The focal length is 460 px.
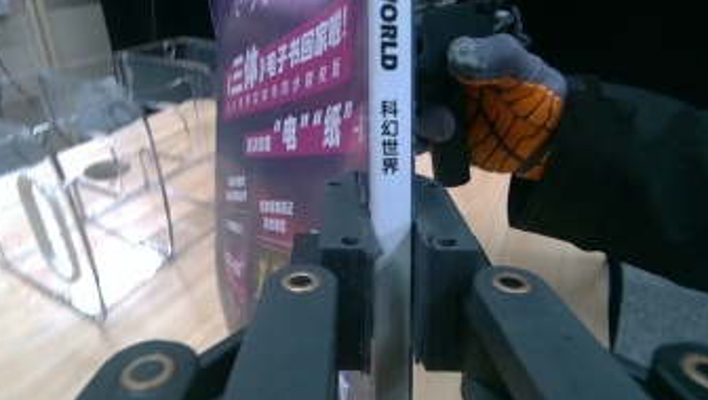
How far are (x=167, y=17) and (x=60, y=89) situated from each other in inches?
49.99

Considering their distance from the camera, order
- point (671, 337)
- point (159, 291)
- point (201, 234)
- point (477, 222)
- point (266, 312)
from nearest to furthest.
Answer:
point (266, 312) < point (159, 291) < point (201, 234) < point (477, 222) < point (671, 337)

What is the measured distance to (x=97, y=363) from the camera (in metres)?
0.292

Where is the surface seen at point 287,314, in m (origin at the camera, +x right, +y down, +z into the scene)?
(-0.009, 0.016, 0.064)

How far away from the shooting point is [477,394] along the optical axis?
74 mm

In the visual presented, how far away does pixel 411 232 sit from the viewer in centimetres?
8.6

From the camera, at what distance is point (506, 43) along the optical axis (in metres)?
0.238

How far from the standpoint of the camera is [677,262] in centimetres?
30.5

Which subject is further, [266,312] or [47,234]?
[47,234]

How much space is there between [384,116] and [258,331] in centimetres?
4.3

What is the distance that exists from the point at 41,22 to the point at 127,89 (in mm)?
1350

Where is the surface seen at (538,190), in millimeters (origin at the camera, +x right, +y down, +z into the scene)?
(121, -7, 305)

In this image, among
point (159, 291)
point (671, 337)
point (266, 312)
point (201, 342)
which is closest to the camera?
point (266, 312)

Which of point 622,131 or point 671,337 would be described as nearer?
point 622,131

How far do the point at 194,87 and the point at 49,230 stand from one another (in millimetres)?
212

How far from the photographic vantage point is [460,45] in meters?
0.225

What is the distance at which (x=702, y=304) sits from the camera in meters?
1.425

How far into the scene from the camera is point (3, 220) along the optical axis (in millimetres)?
329

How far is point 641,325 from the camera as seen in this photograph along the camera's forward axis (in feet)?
4.402

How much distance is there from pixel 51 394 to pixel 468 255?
300 millimetres

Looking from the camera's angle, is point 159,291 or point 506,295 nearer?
point 506,295

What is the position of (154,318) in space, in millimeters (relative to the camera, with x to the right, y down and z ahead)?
(-144, 86, 327)

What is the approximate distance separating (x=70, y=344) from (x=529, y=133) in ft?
1.086
